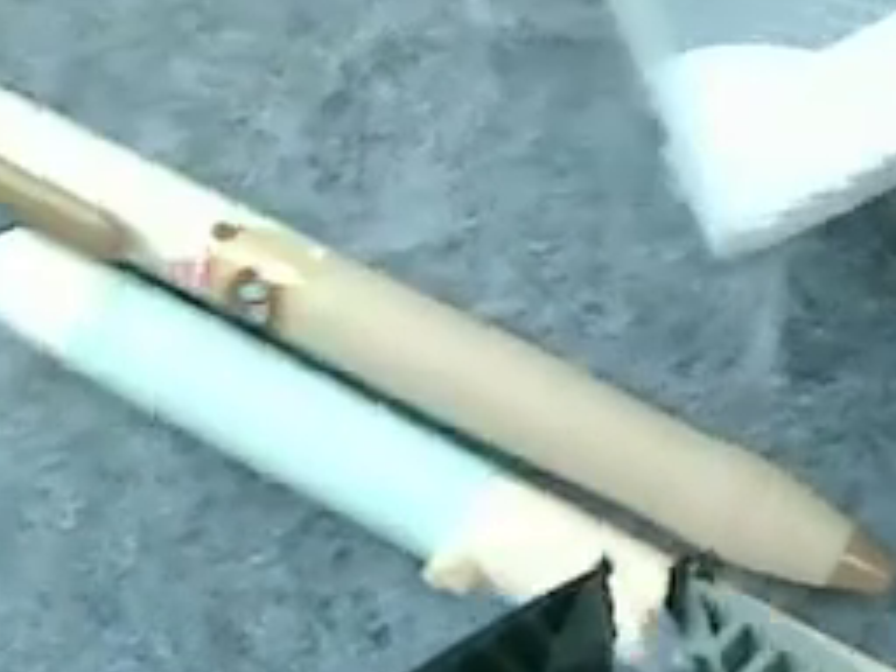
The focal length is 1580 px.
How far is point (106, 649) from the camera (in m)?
0.18
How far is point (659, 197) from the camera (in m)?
0.17
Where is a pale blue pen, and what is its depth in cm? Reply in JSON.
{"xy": [484, 530], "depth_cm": 16.2}
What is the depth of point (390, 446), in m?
0.17
